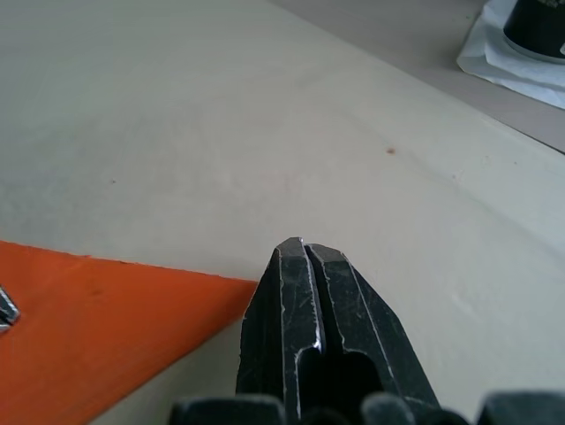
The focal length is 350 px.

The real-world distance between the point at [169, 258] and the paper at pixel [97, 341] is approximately 3.1 cm.
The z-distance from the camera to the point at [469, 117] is 17.2 cm.
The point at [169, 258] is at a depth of 11.4 cm.
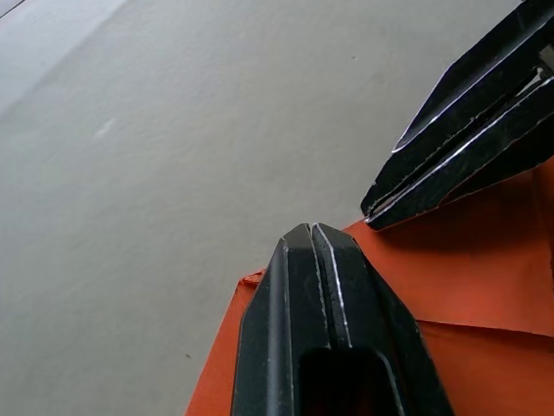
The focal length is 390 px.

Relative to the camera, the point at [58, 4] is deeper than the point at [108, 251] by 9.0 cm.
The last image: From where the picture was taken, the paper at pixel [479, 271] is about 9.3 cm away.
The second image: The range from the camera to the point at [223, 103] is 14.2 cm.
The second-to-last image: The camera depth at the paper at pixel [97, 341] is 9.4 cm.
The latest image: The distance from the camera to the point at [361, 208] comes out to 10.7 cm.
